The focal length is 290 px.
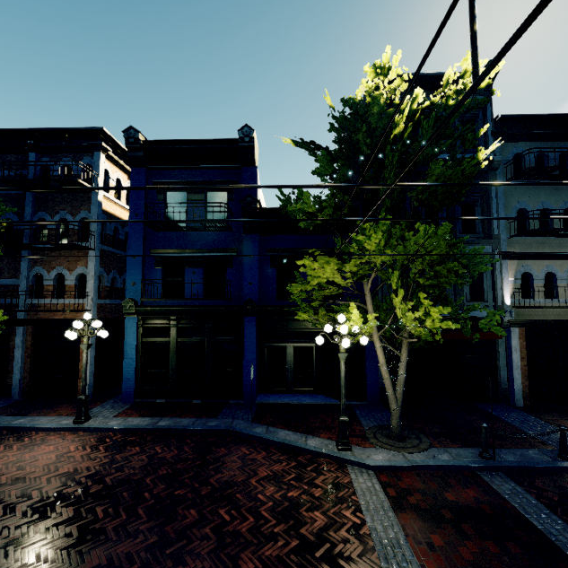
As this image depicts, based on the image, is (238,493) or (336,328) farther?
(336,328)

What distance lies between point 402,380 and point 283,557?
562cm

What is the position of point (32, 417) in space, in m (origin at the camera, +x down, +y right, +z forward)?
(4.73, -8.90, 10.19)

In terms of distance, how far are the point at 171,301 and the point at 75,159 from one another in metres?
8.03

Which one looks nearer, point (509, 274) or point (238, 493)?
point (238, 493)

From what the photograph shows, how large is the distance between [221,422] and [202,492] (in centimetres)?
348

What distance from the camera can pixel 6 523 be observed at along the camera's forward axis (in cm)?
543

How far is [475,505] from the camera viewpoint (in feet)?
19.3

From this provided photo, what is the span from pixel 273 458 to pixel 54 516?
4704mm

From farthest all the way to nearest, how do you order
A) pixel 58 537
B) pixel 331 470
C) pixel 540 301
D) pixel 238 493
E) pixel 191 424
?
pixel 540 301 > pixel 191 424 > pixel 331 470 > pixel 238 493 > pixel 58 537

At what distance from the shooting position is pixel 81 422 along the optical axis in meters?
9.64

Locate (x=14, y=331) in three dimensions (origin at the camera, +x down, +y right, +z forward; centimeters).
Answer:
(208, -1180, 1260)

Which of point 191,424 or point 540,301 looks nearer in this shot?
point 191,424

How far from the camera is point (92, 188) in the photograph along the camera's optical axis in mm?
2461

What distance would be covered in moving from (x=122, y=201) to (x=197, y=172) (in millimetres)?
5062

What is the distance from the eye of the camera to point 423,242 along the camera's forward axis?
303 inches

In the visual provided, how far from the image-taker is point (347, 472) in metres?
7.08

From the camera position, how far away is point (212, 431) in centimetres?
925

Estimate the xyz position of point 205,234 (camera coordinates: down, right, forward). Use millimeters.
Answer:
(-2169, -3462, 12570)

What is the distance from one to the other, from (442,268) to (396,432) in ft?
16.2

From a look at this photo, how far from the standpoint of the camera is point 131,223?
12.4 meters

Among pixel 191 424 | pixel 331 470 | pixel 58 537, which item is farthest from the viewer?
pixel 191 424

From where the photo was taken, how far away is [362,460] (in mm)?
7324
